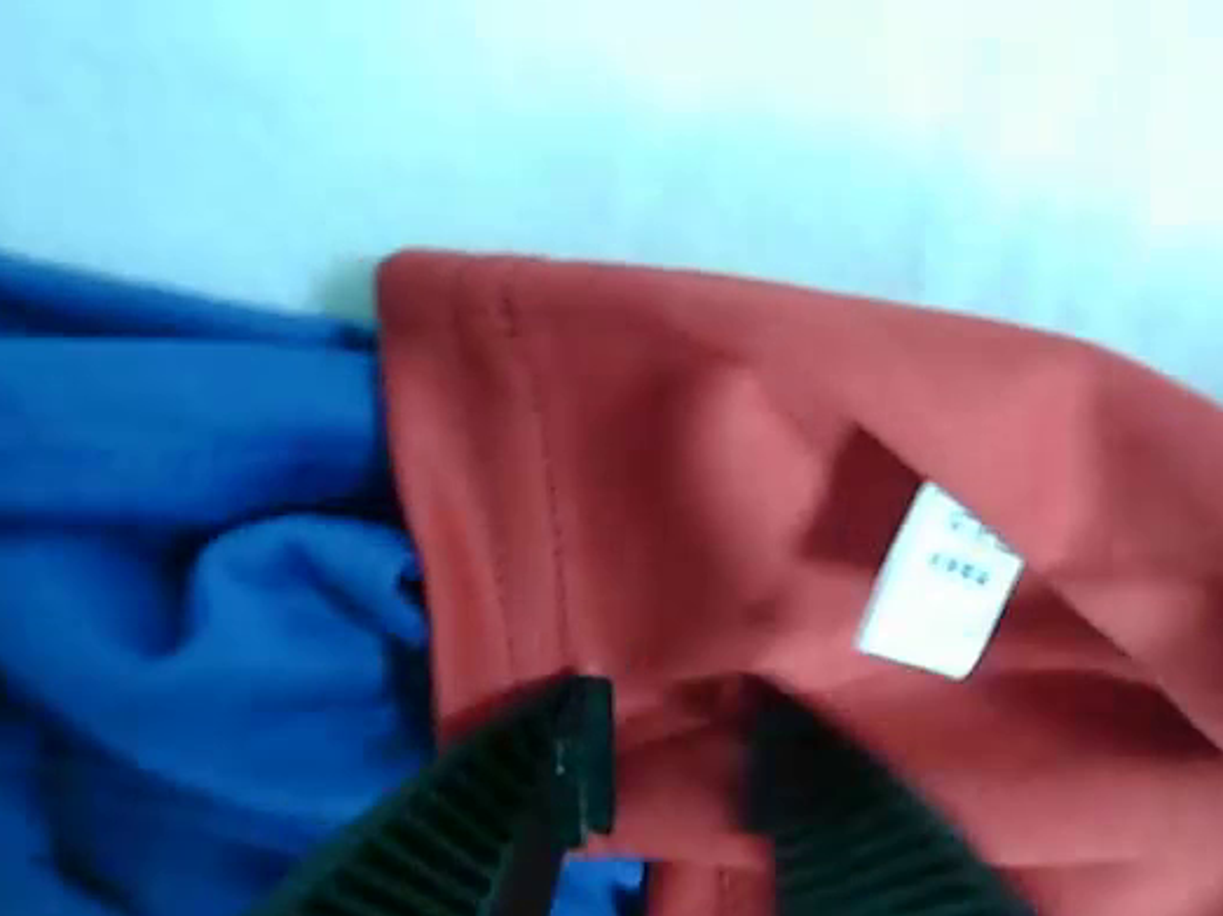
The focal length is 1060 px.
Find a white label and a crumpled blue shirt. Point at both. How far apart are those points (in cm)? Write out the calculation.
White label: pixel (943, 579), depth ≈ 12.2 cm
Crumpled blue shirt: pixel (127, 706), depth ≈ 11.3 cm
Offset in the image plane ≈ 9.0 cm
Depth offset = 12.2 - 11.3 = 0.9 cm
Total distance = sqrt(offset in the image plane^2 + depth offset^2) = sqrt(9.0^2 + 0.9^2) = 9.0 cm
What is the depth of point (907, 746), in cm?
12.7
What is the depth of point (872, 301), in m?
0.11
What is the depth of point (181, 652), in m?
0.11
